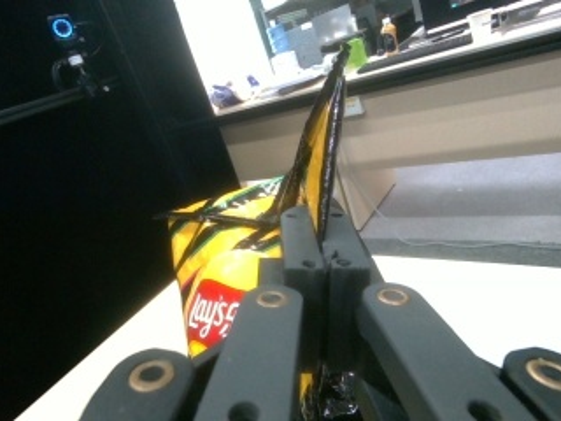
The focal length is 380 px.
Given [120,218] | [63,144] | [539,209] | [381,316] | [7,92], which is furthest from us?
[539,209]

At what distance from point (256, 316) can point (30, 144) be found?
4.733 feet

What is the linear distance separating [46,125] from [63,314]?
0.65 meters

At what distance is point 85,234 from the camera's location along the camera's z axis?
134.5cm

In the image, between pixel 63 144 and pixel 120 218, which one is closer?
pixel 63 144

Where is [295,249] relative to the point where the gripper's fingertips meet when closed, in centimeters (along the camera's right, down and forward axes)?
(-0.4, 0.2, -2.4)

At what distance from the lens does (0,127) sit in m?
1.17

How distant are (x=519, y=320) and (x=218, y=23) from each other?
226.3cm

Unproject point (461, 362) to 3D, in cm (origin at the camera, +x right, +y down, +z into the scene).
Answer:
(2.7, 2.2, 5.6)

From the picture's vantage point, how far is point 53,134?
128.2cm

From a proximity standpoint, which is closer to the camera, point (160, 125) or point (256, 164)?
point (160, 125)

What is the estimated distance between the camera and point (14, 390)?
117.3 cm

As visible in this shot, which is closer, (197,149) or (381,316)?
(381,316)

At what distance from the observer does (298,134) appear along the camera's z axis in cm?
179.2

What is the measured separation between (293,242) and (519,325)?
350 millimetres

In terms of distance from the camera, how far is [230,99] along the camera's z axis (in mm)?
1998

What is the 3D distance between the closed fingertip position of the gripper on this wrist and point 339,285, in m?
0.03

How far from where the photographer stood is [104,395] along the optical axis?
0.170 ft

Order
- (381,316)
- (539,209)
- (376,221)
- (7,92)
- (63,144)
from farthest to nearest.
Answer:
1. (376,221)
2. (539,209)
3. (63,144)
4. (7,92)
5. (381,316)

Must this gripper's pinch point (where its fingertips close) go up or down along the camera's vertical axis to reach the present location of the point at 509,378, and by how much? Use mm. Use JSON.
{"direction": "down", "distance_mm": 18}

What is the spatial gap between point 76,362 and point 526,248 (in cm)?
167.7

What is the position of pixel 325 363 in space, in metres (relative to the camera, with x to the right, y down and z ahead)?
(0.010, 0.034, 0.085)

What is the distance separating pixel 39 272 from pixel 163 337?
922 millimetres

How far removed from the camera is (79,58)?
1.29 m

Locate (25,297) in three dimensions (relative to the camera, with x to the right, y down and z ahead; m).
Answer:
(-0.817, 0.278, 1.203)

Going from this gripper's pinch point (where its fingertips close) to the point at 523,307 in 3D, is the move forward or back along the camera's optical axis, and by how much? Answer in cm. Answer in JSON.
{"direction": "forward", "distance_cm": 22.7}

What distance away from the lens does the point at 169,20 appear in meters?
1.27
